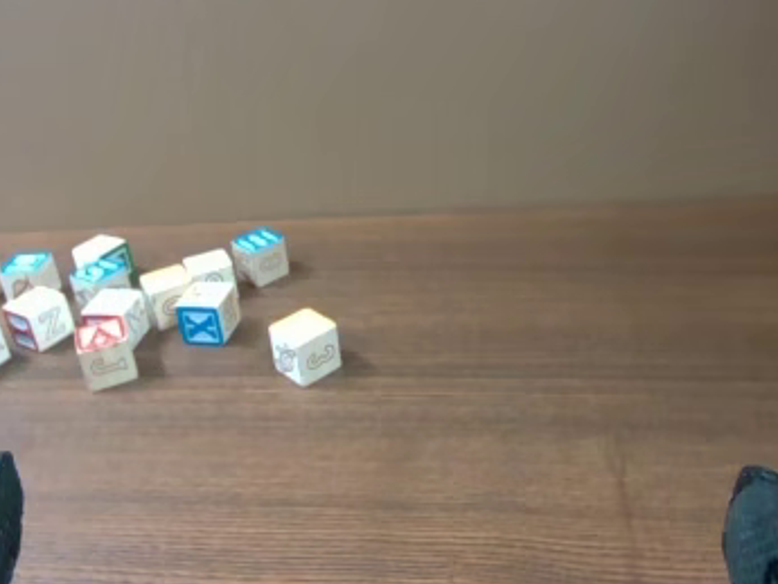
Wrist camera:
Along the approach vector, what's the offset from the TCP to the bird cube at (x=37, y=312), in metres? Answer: 0.335 metres more.
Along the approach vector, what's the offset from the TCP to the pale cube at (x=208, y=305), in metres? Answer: 0.324 metres more.
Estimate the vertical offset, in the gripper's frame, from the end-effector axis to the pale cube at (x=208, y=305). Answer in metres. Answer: Go 0.161 metres down.
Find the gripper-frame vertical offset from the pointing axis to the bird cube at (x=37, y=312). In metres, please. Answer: It's 0.173 metres down in the gripper's frame.
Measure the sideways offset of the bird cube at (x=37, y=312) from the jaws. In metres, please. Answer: 0.221 metres left.
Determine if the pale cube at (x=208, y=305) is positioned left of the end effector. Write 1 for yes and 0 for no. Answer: 1
